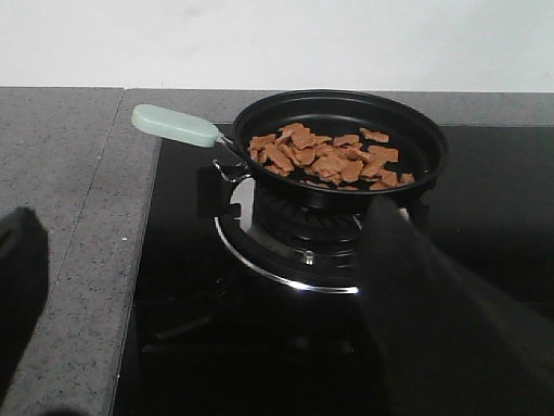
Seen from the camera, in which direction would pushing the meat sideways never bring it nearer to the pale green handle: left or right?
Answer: Right.
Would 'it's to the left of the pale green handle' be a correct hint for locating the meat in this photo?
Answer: No.
